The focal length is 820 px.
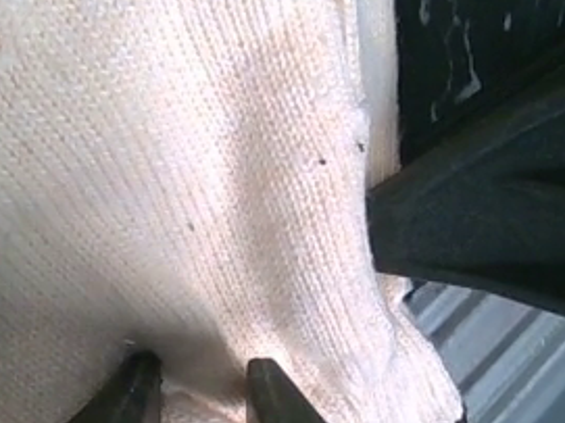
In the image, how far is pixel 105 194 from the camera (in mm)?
120

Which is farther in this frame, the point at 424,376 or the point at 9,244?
the point at 424,376

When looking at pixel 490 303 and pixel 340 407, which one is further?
pixel 490 303

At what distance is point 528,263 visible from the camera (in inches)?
6.28

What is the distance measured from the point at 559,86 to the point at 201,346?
7.4cm

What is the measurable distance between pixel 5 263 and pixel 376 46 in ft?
0.261

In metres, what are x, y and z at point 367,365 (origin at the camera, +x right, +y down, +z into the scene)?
(0.017, 0.030, 0.161)

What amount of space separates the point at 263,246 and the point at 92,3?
51 millimetres

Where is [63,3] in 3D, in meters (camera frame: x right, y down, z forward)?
(-0.029, -0.028, 0.108)

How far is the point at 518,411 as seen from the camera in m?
0.278

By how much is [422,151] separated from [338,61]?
3.5cm

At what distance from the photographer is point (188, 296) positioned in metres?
0.137

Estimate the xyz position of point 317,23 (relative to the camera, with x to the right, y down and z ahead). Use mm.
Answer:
(5, -29, 130)

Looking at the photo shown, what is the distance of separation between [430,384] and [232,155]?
89mm

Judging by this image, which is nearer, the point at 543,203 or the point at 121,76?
the point at 121,76

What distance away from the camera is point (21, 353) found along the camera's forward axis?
12.2cm

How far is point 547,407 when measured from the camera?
0.968 feet

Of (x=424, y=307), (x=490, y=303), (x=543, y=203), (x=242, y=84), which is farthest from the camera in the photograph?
(x=490, y=303)

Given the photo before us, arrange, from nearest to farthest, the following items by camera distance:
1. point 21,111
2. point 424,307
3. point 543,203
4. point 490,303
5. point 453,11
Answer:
point 21,111, point 543,203, point 453,11, point 424,307, point 490,303

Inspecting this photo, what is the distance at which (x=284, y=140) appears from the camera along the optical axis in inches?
5.32

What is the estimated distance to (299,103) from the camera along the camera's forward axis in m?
0.134

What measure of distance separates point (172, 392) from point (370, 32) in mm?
74

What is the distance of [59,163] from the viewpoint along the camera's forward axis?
113mm
